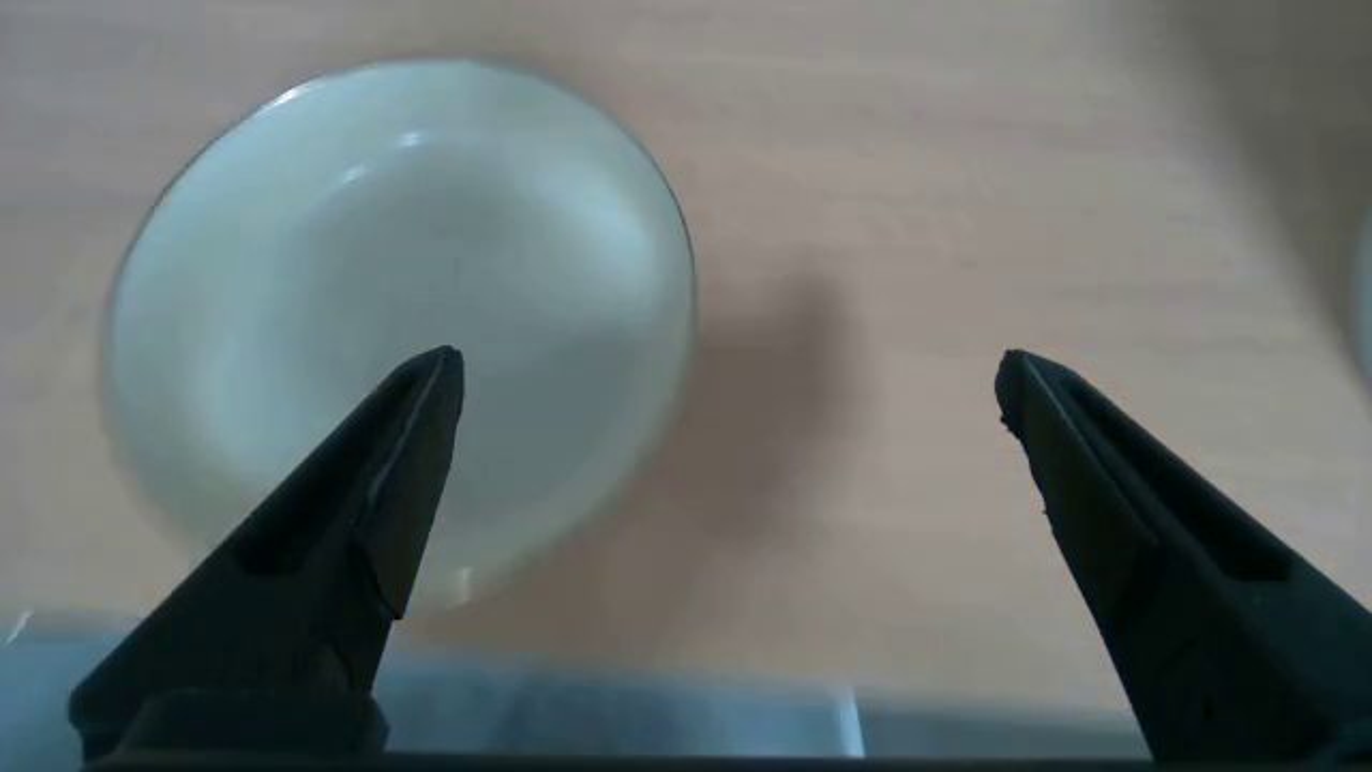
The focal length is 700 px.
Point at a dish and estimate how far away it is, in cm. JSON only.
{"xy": [408, 322], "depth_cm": 18.6}
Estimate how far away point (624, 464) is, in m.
0.17
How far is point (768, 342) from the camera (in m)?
0.18
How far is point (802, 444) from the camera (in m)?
0.17
